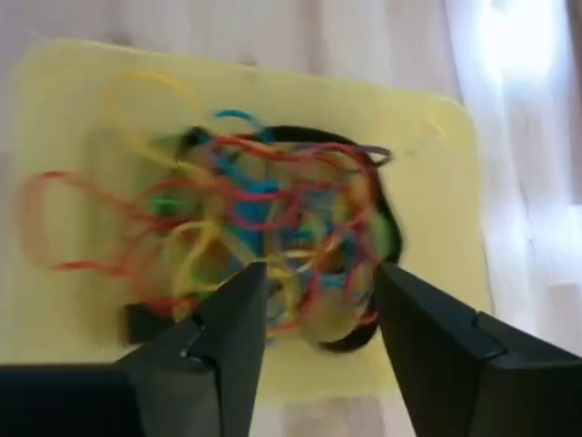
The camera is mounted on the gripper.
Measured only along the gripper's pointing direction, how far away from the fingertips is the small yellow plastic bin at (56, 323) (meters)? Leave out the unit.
0.055
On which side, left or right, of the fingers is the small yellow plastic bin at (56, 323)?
left
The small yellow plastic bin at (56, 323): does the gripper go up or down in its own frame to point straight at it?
down
